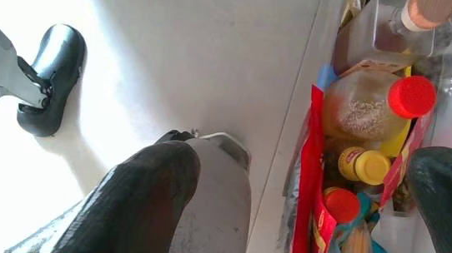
To grasp the red-capped bottle at pixel column 411, row 96, the gripper must open about 7.7 cm.
Measured in 3D, the distance from the red-capped bottle at pixel column 411, row 96 to the cork-topped bottle at pixel column 430, row 7 is 7.8 cm.
